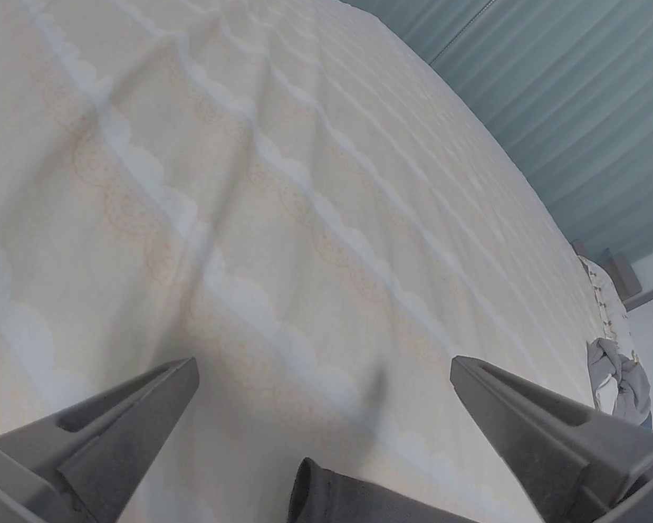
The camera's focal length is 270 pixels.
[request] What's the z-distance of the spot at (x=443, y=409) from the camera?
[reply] ~15.2 centimetres
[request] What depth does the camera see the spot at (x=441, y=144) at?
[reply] ~37.7 centimetres
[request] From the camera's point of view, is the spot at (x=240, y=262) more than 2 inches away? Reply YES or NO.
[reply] YES
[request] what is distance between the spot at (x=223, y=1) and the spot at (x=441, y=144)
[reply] ~35.5 centimetres
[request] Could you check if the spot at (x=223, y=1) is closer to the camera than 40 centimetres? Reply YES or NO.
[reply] YES
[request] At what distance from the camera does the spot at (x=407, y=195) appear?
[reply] ~23.5 centimetres
